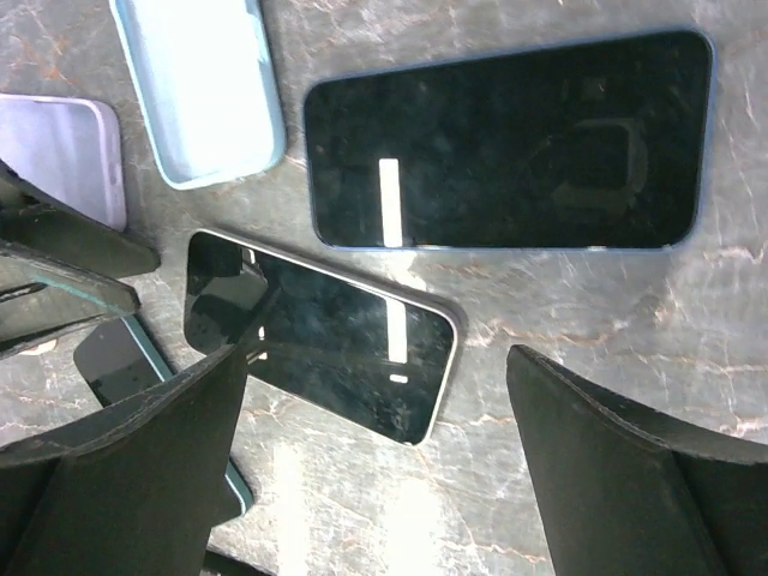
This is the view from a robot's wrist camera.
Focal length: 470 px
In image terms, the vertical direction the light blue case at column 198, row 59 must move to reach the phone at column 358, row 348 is down.
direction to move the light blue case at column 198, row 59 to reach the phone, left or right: right
